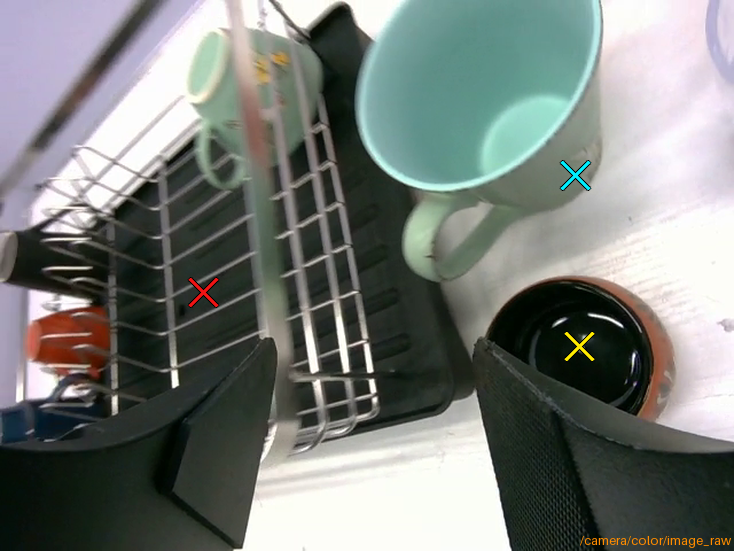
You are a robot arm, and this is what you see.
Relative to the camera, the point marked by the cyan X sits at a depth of 21.9 cm.
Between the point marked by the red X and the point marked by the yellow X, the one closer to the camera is the point marked by the yellow X.
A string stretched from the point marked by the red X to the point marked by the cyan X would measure 31.2 cm.
